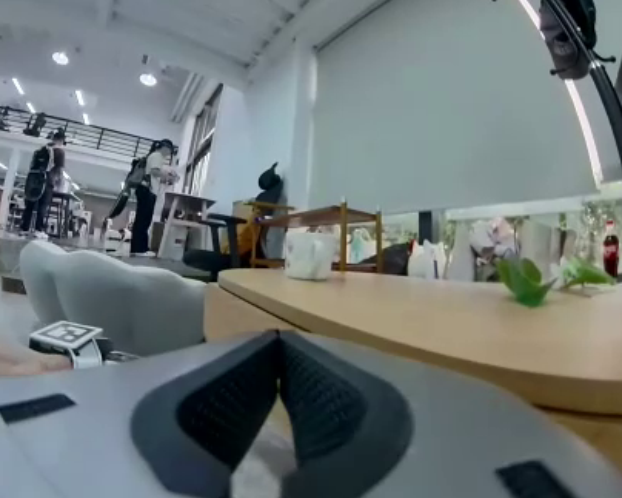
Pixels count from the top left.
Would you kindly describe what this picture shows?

A gripper with dark fingers is in front of a curved wooden table with a white mug and green leaves on it, in a bright, high-ceilinged room with a large window blind and people standing in the background.

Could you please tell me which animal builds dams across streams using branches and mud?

The beaver.

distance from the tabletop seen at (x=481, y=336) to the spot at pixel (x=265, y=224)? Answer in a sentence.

A straight line from the tabletop seen at (x=481, y=336) to the spot at pixel (x=265, y=224) would be 4.1 feet long.

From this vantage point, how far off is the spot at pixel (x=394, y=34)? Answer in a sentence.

From the viewpoint of this photo, the spot at pixel (x=394, y=34) is 4.2 feet away.

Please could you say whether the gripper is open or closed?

Closed, with the fingertips meeting.

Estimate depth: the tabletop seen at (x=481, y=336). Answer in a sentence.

Measured from the camera, the tabletop seen at (x=481, y=336) is 0.5 feet away.

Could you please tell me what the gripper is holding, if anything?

Nothing that can be seen.

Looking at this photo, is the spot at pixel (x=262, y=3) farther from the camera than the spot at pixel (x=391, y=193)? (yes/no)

yes

